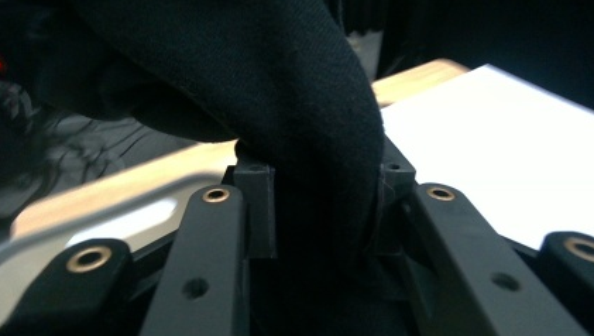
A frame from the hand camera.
Q1. Pixel <133, 213> — depth? Tell me briefly.
A1. Around 35 centimetres.

Q2. Pixel <388, 309> — depth? Tell me briefly.
A2. Around 10 centimetres.

Q3. Pixel <92, 50> — depth? Tell me briefly.
A3. Around 9 centimetres.

